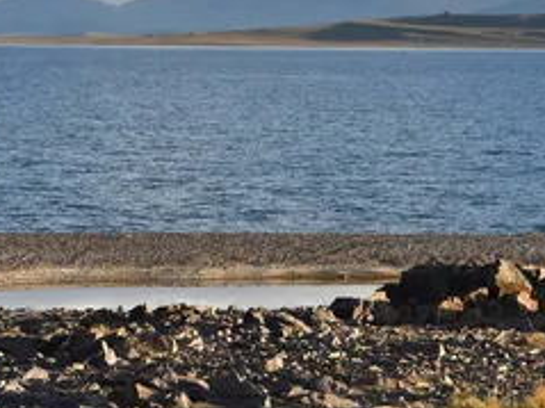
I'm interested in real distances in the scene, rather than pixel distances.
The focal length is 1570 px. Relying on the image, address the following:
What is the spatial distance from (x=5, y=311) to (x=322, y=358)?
1431 centimetres

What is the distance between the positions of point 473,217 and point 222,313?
3483cm

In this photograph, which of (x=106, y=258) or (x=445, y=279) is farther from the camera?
(x=106, y=258)

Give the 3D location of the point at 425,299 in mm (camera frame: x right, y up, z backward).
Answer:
(3096, -1945, -31809)

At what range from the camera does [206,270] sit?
149 feet

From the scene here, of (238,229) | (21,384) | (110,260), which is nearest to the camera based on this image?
(21,384)

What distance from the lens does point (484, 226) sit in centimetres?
6060

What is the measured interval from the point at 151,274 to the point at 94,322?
1661 cm

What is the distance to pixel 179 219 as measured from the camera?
6236 cm

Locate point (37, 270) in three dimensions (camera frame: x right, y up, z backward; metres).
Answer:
(-6.67, -1.87, -45.62)

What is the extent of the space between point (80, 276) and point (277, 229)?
1605cm

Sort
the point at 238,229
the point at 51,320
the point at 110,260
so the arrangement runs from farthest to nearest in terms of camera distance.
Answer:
the point at 238,229 → the point at 110,260 → the point at 51,320

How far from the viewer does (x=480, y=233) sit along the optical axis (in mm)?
57518

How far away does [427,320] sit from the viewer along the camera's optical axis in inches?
1202

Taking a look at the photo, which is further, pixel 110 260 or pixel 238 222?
pixel 238 222

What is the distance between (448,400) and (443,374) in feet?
7.49

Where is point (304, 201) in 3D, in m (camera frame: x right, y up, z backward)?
(1.40, 0.10, -68.95)

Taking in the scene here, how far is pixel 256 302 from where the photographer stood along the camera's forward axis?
39399 millimetres

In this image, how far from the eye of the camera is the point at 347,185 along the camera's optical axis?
75.5 meters

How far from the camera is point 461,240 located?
5245 centimetres

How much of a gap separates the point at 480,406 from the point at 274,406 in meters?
2.48

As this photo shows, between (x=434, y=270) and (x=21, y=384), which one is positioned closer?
(x=21, y=384)

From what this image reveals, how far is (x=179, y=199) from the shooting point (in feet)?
228
